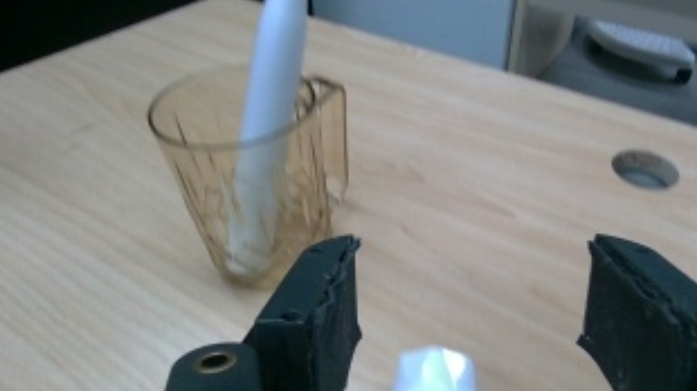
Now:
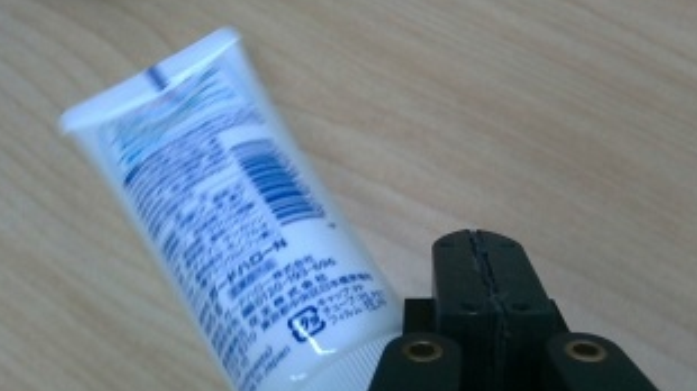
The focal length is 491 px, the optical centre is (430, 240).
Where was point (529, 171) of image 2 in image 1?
out of view
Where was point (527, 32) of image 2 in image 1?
[542, 334]
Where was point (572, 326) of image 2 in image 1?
out of view
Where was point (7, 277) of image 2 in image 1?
out of view
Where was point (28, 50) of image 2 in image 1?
[196, 341]
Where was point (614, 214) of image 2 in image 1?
out of view
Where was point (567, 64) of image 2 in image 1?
[572, 358]
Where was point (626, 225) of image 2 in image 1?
out of view
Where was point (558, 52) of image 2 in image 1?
[565, 350]
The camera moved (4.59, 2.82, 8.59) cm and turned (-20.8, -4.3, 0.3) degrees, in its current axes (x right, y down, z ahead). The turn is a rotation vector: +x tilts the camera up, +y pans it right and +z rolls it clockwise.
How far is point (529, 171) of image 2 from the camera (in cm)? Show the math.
In image 1: out of view, so can't triangulate
Estimated depth ~ 14.8 cm
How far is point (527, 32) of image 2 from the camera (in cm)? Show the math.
In image 1: (542, 334)
Lens distortion: small
Without the rotation = (542, 334) rotated by (20.8, 4.3, -0.3) degrees = (582, 153)
Disparity in y = 153 - 32 = 121 px
Pixels from centre = 153 - 240 = -87 px
Depth = (focal length * move down - pixels from centre * move ahead) / disparity = (491 * 2.82 - (-87) * 8.59) / 121 = (1384.62 - (-747.33)) / 121 = 2131.95 / 121 = 17.6 cm
